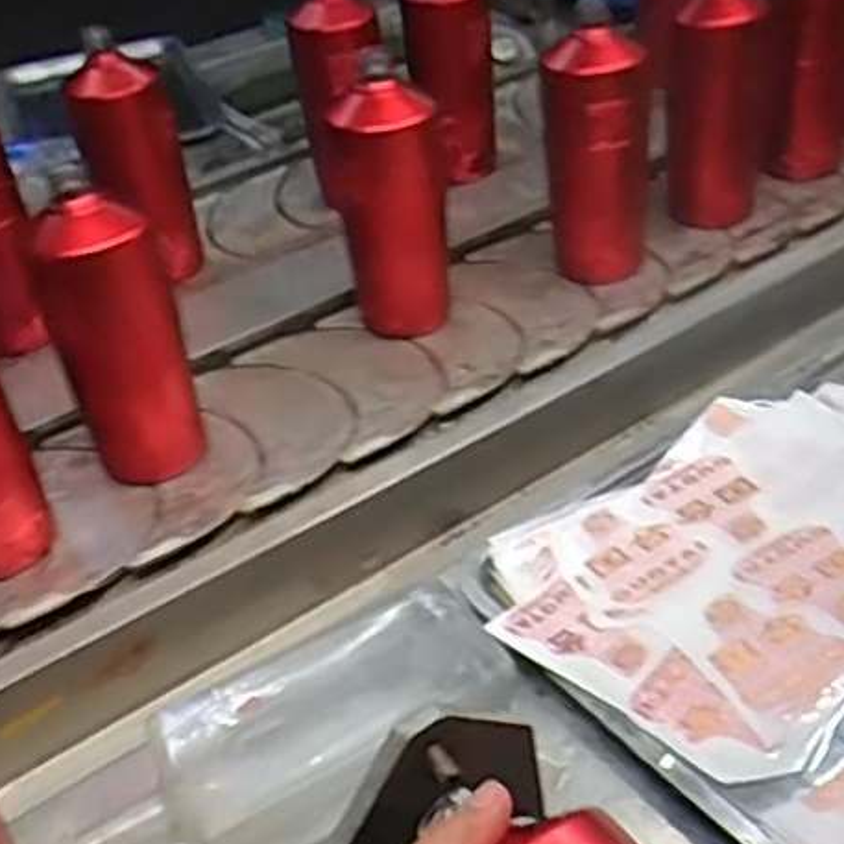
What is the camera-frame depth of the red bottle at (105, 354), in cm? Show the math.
Edges: (70, 187), (165, 483)
Physical span across the view: about 20.4 cm
Span in pixels = sqrt((165 - 70)^2 + (483 - 187)^2) = 311 px
Focal length: about 1050 px
Distance = focal length * physical span / span in pixels = 1050 * 20.4 / 311 = 68.9 cm
